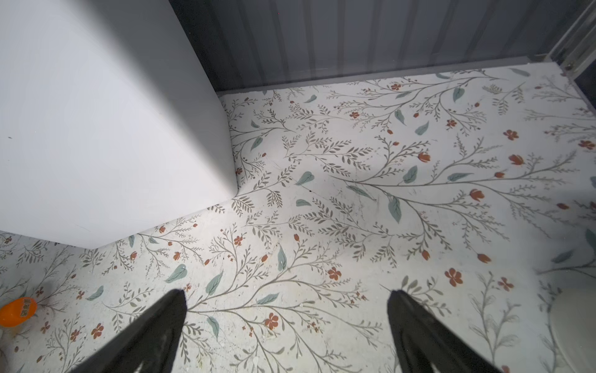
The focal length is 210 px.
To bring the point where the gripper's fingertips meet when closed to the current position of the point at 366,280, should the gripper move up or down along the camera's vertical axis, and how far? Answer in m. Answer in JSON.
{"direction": "down", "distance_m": 0.057}

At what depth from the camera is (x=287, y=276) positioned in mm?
264

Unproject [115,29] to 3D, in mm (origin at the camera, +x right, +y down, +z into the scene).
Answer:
(-118, -98, 143)

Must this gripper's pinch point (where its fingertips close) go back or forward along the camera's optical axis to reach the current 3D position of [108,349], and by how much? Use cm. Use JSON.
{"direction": "back", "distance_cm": 3.2}

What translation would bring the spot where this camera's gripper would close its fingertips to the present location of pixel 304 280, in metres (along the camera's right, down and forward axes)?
(0.022, 0.063, 0.163)

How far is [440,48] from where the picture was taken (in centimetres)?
37.8

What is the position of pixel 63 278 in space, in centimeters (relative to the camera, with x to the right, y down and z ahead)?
(-35.5, 14.4, 33.2)

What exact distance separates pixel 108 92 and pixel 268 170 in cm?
22.1

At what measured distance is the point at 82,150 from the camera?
7.55 inches

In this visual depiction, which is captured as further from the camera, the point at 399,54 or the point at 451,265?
the point at 399,54

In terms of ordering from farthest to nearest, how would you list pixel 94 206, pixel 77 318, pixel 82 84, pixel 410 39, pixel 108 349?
pixel 410 39, pixel 77 318, pixel 94 206, pixel 82 84, pixel 108 349

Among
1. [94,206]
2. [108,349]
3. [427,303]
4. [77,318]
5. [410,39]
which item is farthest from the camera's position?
[410,39]

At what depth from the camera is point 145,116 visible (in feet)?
0.597

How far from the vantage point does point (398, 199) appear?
0.280m

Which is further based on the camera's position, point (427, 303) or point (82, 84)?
point (427, 303)

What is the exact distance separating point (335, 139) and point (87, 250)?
44.8cm

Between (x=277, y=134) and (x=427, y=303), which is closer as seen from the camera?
(x=427, y=303)

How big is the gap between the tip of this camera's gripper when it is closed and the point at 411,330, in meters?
0.050

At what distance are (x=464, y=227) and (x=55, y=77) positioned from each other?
0.401 m

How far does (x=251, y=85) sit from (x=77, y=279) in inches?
18.28

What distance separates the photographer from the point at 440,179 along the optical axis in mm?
280

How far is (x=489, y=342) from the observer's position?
0.650ft

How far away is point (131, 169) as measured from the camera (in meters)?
0.226

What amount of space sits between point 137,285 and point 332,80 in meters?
0.472

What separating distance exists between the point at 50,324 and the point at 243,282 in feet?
0.964

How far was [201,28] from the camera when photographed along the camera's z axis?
0.401m

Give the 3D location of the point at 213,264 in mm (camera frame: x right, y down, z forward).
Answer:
(-102, 107, 292)
